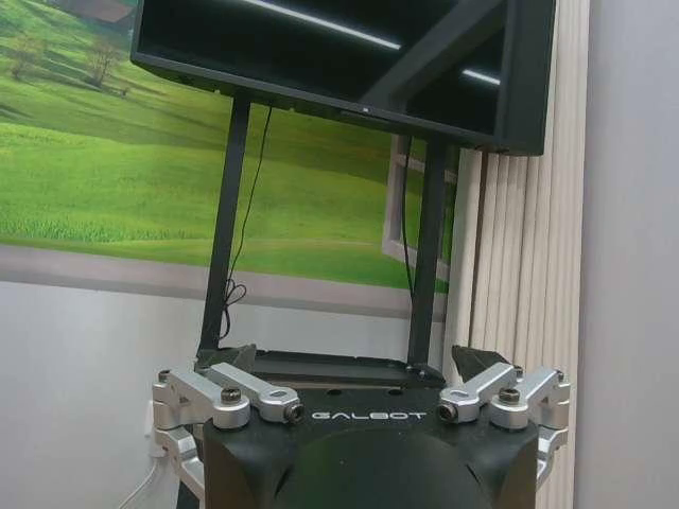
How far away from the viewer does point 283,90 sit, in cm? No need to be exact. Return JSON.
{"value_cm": 87}
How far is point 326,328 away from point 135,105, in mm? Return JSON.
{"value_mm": 752}
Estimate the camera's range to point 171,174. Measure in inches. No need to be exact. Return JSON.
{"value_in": 41}
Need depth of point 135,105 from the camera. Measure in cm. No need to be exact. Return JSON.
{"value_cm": 103}
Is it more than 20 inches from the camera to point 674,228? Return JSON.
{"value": true}
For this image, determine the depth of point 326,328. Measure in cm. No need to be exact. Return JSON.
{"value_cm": 113}
